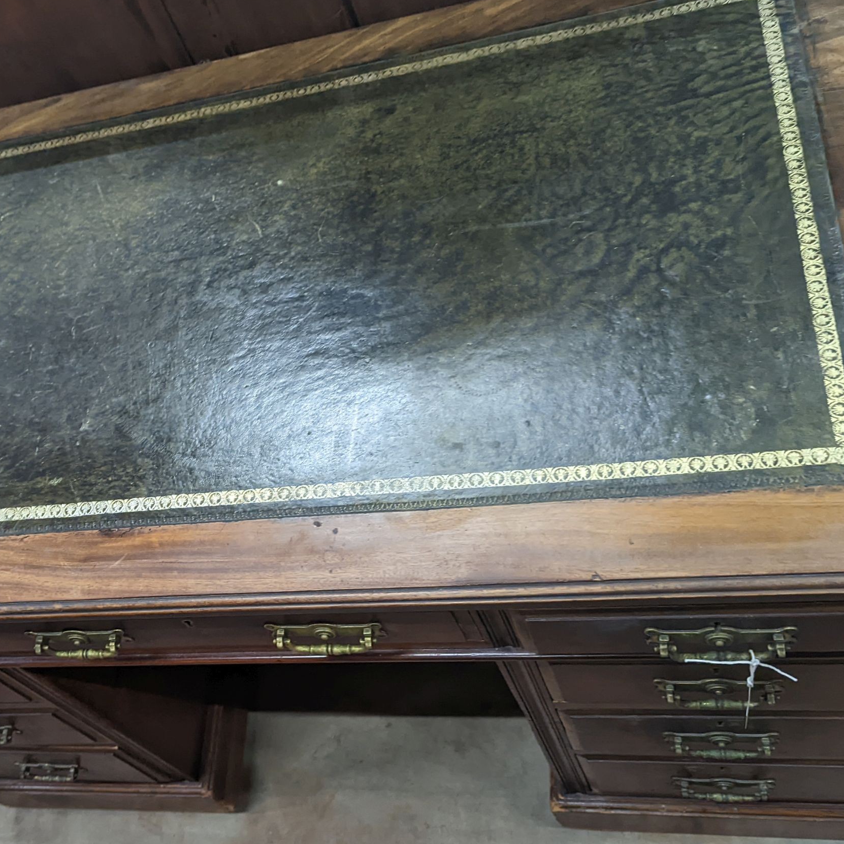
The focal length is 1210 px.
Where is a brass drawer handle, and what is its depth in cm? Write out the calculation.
Location: (723, 641)
Edges: (648, 642), (796, 641)
Span in the image = sqrt((796 - 648)^2 + (642 - 641)^2) = 148 px
Real span: about 13.0 cm
Depth = focal length * real span / span in the image = 1210 * 13.0 / 148 = 106.3 cm
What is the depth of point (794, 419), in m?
1.003
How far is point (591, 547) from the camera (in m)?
1.005
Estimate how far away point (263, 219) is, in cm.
134.1
